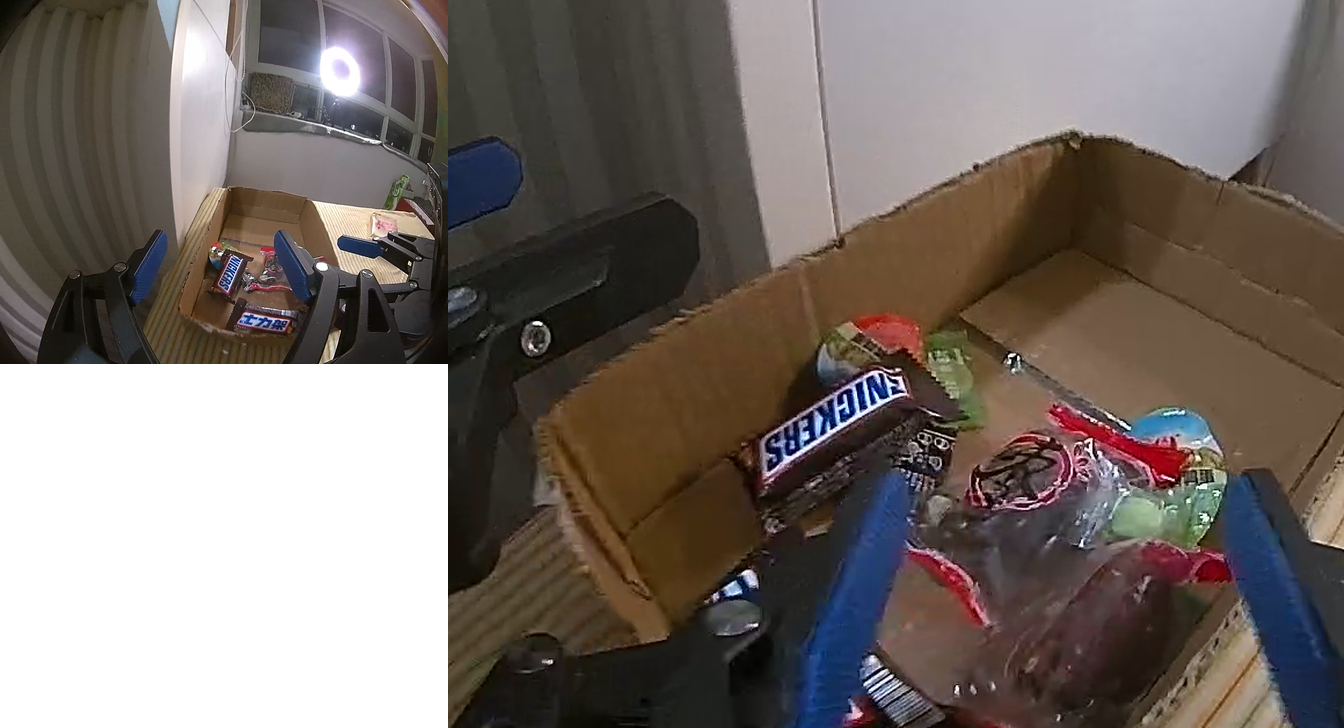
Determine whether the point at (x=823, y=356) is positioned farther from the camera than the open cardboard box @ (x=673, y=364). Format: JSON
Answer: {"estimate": true}
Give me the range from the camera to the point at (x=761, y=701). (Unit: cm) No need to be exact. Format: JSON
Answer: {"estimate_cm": 7}
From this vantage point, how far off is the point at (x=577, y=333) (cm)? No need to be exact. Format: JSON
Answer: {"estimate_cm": 11}
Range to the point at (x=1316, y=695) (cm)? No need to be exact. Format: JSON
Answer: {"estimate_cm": 6}
